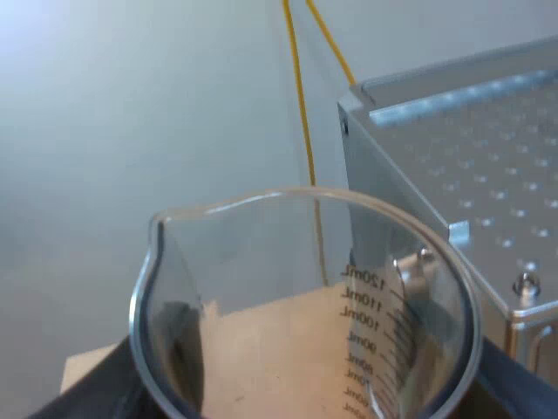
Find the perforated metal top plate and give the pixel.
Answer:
(488,148)

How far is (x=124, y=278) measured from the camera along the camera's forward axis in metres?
1.12

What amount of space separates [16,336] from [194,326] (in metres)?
1.19

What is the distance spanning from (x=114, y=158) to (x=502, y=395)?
102.9cm

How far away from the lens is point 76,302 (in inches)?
44.15

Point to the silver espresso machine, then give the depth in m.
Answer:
[453,166], 0.295 m

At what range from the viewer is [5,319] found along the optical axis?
1123 mm

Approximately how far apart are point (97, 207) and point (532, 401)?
1.07 m

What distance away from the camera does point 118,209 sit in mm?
1071

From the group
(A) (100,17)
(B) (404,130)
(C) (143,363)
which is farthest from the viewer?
(A) (100,17)

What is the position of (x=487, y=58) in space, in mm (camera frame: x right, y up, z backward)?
(157, 128, -414)

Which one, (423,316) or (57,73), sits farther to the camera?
(57,73)

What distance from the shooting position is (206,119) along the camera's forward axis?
102.0 centimetres

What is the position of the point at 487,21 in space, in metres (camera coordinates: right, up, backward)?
(0.368, 0.367, -0.972)

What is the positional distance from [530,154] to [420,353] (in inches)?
8.78

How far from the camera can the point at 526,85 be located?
36.7 cm

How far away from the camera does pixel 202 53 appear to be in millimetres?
968

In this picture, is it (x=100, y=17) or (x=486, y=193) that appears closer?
(x=486, y=193)

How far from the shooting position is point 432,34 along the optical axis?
3.159 ft
